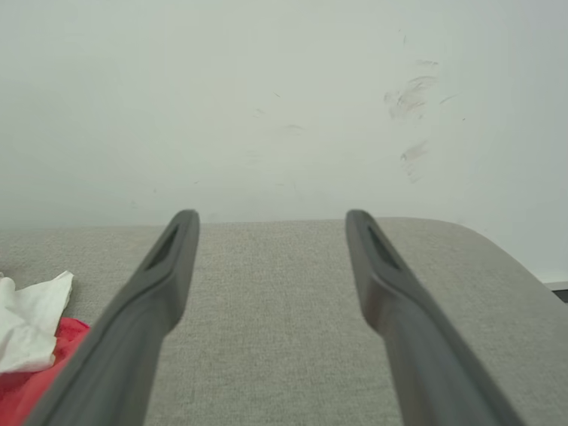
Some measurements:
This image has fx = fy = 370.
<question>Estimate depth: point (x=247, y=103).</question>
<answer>55.8cm</answer>
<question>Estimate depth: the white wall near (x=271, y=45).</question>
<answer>52.3cm</answer>
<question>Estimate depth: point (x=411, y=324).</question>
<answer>7.4cm</answer>
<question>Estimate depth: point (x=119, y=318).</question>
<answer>7.1cm</answer>
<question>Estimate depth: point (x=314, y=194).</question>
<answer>64.0cm</answer>
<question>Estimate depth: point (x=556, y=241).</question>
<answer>74.7cm</answer>
